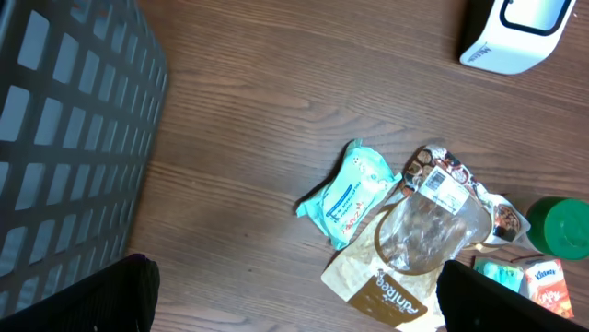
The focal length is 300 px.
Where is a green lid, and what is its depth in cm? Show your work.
Pixel: (557, 215)
Edge pixels: (558, 197), (558, 256)
Size in pixels = 256 − 197 = 59 px
True size ≈ 6.2 cm
Distance from the camera = focal length × true size / size in pixels = 300 × 6.2 / 59 = 31.5 cm
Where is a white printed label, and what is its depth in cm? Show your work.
Pixel: (440, 188)
Edge pixels: (436, 203), (454, 179)
Size in pixels = √((454 − 436)² + (203 − 179)²) = 30 px
True size ≈ 3.6 cm
Distance from the camera = focal length × true size / size in pixels = 300 × 3.6 / 30 = 36.0 cm
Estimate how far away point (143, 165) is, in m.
0.345
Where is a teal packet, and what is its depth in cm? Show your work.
Pixel: (336, 207)
Edge pixels: (320, 228), (380, 155)
Size in pixels = √((380 − 320)² + (228 − 155)²) = 94 px
True size ≈ 11.5 cm
Distance from the camera = focal length × true size / size in pixels = 300 × 11.5 / 94 = 36.7 cm
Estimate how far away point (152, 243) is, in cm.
37.0
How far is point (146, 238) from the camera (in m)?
0.370
